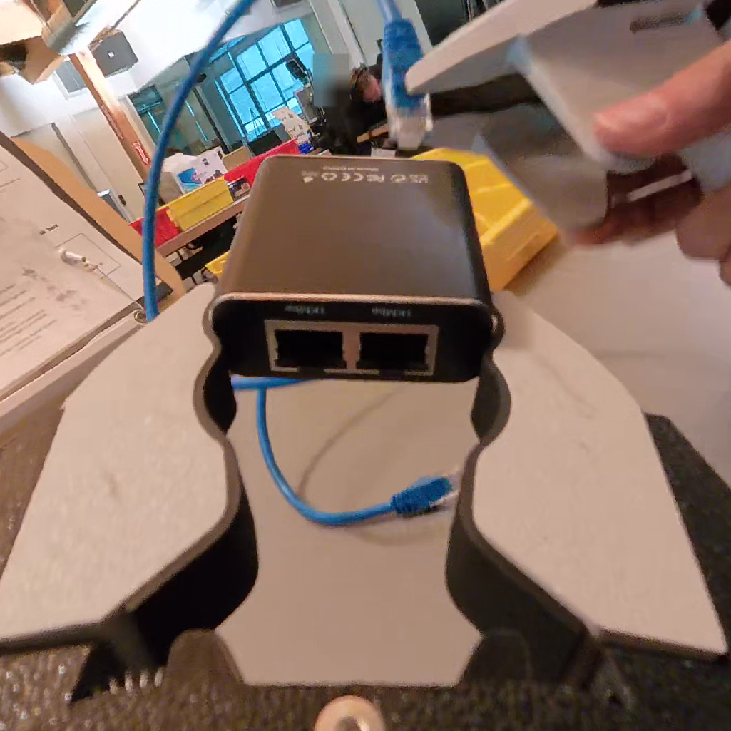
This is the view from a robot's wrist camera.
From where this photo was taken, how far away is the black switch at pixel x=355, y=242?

about 12 centimeters

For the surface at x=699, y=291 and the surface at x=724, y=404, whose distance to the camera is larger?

the surface at x=699, y=291

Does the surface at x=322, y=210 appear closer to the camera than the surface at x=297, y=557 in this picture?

yes

